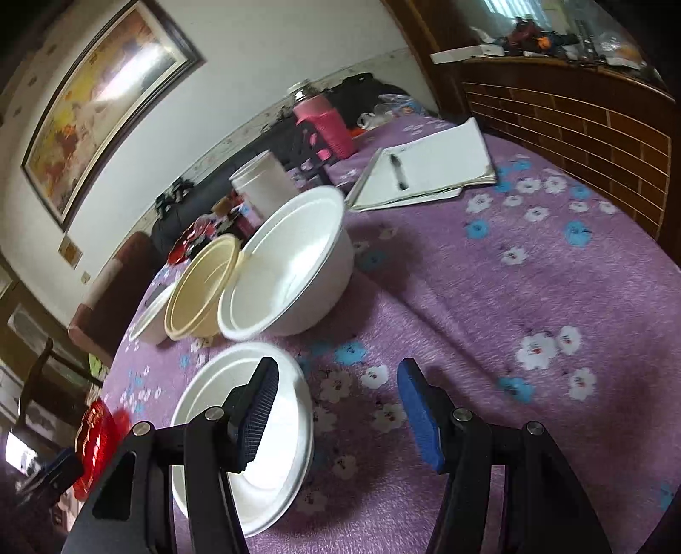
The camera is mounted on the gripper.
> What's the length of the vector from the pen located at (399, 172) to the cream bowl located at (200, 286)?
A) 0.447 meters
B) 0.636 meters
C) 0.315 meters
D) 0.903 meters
C)
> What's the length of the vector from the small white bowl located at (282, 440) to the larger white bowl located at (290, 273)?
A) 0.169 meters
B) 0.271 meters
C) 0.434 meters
A)
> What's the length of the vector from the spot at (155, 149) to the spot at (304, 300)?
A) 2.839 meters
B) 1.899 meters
B)
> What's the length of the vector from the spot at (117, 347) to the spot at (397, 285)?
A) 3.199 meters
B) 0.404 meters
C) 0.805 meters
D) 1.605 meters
D)
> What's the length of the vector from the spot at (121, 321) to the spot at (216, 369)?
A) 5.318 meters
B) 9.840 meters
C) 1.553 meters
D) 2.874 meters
C)
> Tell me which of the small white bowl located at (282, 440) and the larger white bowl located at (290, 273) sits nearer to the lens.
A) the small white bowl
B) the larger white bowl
A)
